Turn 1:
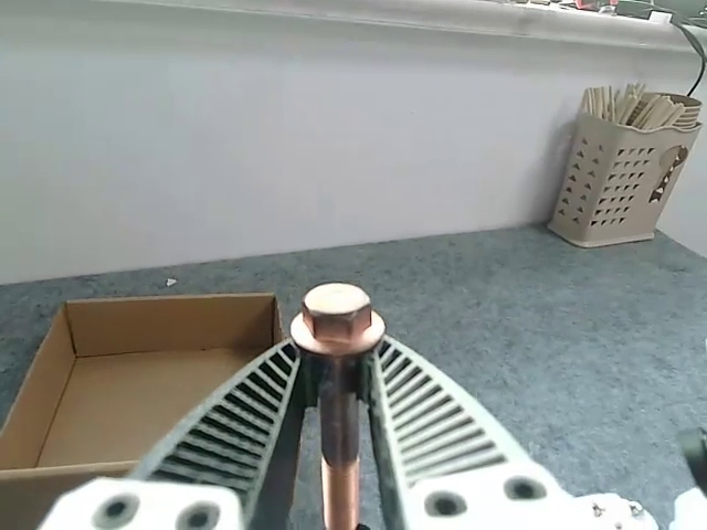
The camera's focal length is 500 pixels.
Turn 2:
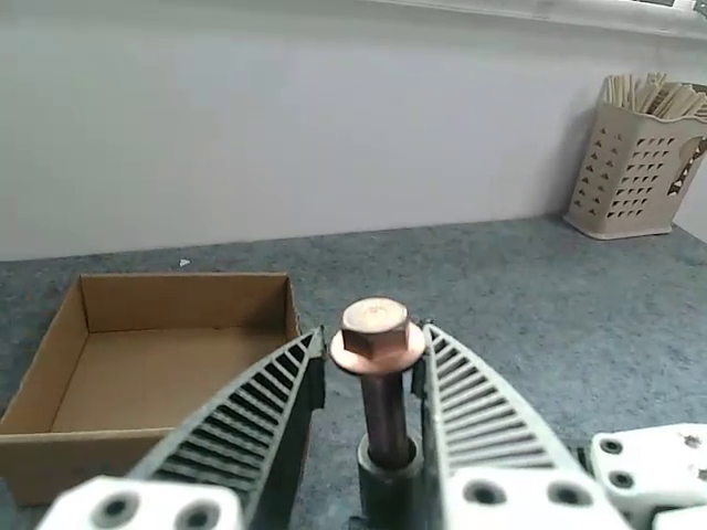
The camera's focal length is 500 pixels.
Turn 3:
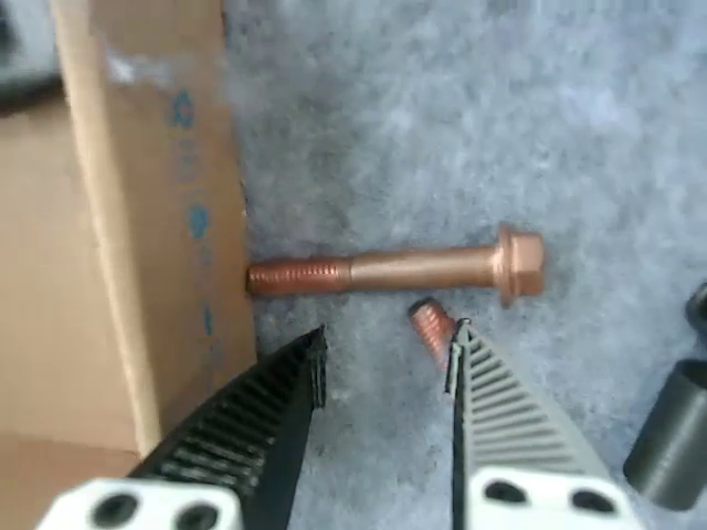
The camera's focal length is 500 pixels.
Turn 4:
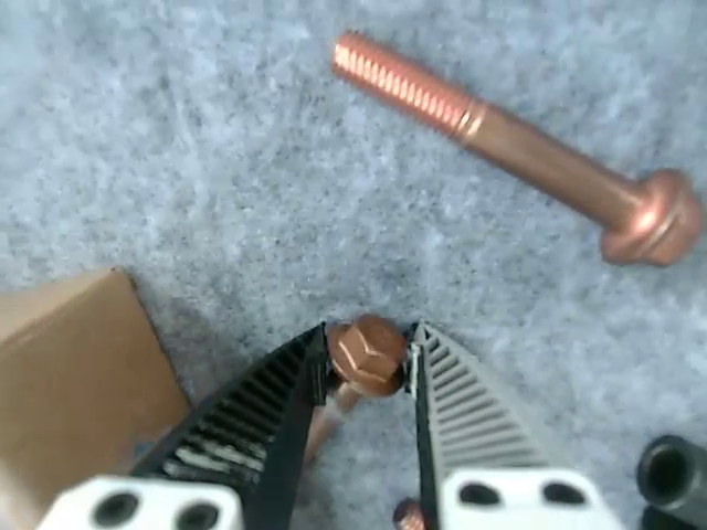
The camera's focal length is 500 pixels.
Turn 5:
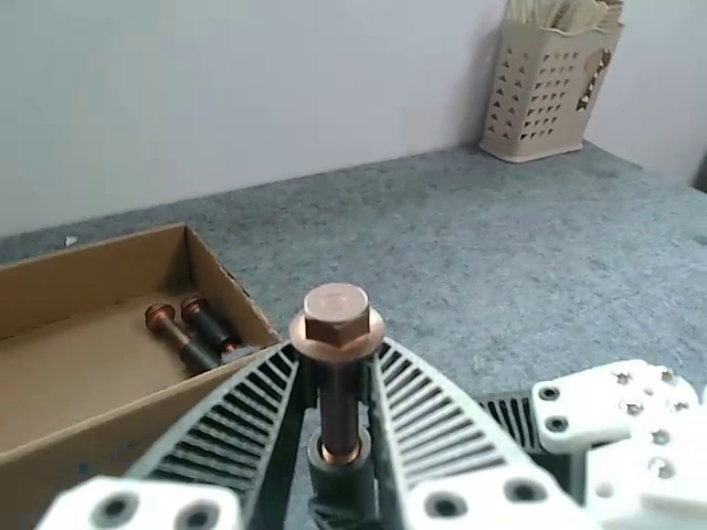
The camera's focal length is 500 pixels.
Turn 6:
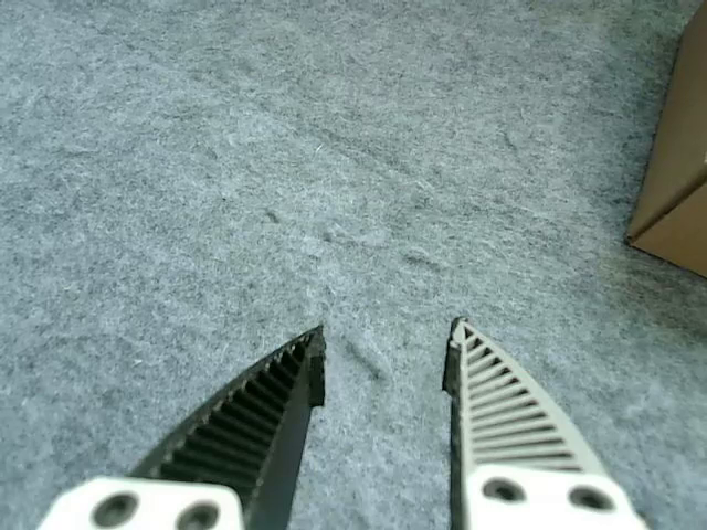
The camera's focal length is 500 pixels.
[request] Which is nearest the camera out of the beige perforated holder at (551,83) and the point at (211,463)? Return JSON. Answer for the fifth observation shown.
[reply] {"estimate": "point at (211,463)"}
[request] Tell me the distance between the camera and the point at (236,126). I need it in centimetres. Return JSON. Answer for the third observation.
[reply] {"estimate_cm": 12.5}
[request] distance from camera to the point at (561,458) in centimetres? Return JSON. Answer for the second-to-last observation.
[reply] {"estimate_cm": 12.7}
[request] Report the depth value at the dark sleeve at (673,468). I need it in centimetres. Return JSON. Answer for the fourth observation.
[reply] {"estimate_cm": 11.8}
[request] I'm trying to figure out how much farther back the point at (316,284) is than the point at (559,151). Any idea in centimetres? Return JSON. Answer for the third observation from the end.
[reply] {"estimate_cm": 2.3}
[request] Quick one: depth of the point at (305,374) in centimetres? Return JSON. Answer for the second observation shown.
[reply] {"estimate_cm": 11.6}
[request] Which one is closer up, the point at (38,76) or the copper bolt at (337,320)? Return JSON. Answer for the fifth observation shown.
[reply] {"estimate": "copper bolt at (337,320)"}
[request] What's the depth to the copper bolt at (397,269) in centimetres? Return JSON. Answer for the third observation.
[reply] {"estimate_cm": 12.3}
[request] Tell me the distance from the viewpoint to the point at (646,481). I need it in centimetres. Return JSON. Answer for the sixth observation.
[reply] {"estimate_cm": 16.2}
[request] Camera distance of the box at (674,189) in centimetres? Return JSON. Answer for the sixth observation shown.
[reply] {"estimate_cm": 17.5}
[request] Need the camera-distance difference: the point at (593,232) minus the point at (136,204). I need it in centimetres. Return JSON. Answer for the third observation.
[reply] {"estimate_cm": 3.4}
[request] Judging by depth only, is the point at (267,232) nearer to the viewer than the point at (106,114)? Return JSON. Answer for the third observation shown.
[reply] {"estimate": false}
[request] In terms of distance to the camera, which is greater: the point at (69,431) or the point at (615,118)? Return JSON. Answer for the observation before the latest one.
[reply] {"estimate": "point at (615,118)"}
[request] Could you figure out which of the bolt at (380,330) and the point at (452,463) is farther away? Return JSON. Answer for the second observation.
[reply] {"estimate": "bolt at (380,330)"}
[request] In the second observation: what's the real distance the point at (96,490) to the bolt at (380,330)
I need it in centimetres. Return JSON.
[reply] {"estimate_cm": 5.8}
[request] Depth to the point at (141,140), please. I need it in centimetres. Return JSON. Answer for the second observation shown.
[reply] {"estimate_cm": 44.1}
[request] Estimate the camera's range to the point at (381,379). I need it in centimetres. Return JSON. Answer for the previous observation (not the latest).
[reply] {"estimate_cm": 10.6}
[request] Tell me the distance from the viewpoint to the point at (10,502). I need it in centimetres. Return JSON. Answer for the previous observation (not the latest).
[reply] {"estimate_cm": 21.6}
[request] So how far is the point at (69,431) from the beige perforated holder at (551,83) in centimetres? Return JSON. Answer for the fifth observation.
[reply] {"estimate_cm": 58.8}
